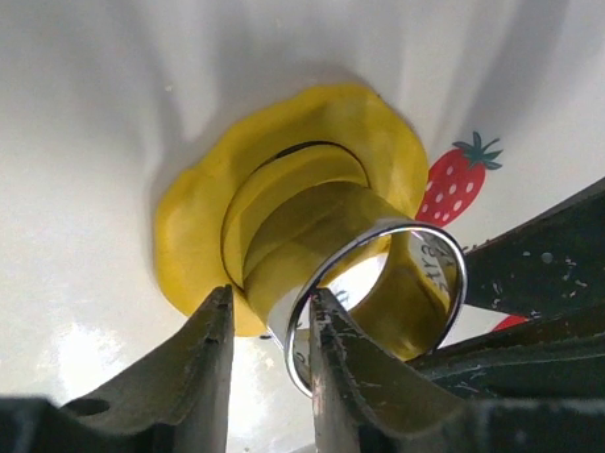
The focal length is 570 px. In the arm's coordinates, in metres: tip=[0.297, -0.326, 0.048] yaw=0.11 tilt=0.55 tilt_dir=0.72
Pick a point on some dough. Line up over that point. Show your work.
Dough: pixel (187, 217)
Going straight down, the gripper lands at: (233, 250)
Gap right in the picture ~ -0.012 m
Gap up in the picture ~ 0.012 m
Picture right, in the arm's axes = (cos(yaw), sin(yaw)) = (cos(0.11), sin(0.11)) = (0.994, 0.110)
Picture up, in the arm's axes = (-sin(yaw), cos(yaw)) = (-0.110, 0.994)
Move = gap right * picture right + gap up * picture up = -0.012 * (0.994, 0.110) + 0.012 * (-0.110, 0.994) = (-0.013, 0.011) m
Goal = tip + move = (0.297, -0.326) + (-0.013, 0.011) = (0.284, -0.315) m
Distance to move = sqrt((-0.013)**2 + 0.011**2) = 0.017 m
Lined up already (within 0.02 m)? 0.017 < 0.02, so yes
